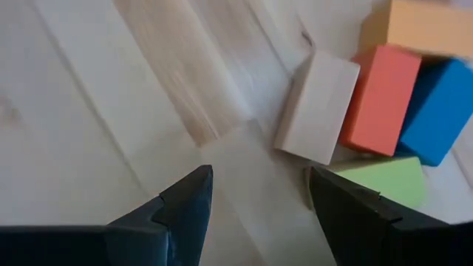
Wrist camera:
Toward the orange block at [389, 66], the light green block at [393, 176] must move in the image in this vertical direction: up.
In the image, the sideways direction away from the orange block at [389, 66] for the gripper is left.
